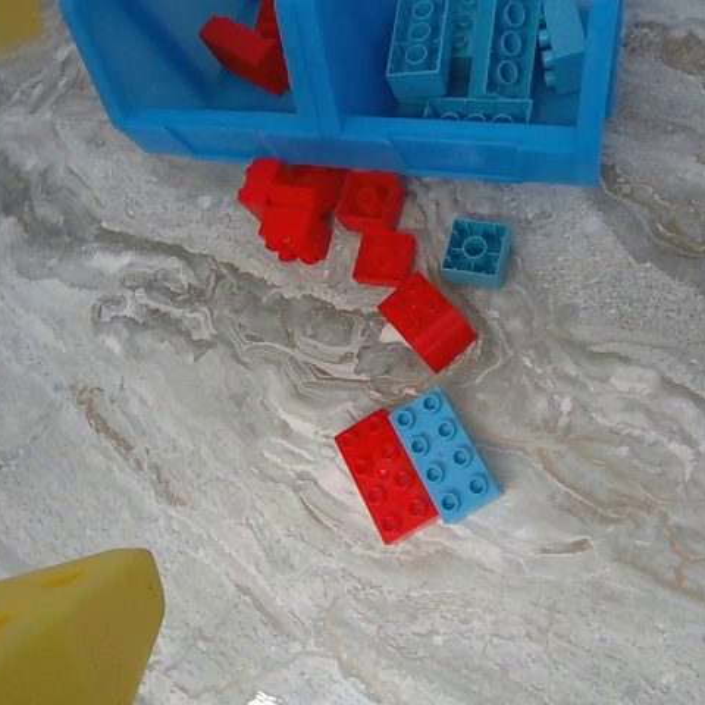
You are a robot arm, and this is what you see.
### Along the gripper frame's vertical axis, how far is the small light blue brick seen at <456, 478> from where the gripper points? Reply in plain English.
The up/down offset of the small light blue brick seen at <456, 478> from the tool axis, in the gripper frame, is 4.2 in down.

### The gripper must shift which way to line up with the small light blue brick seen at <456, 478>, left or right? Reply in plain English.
The side of the gripper that the small light blue brick seen at <456, 478> is on is the right.

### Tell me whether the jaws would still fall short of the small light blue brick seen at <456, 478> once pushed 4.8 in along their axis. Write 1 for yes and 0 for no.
1

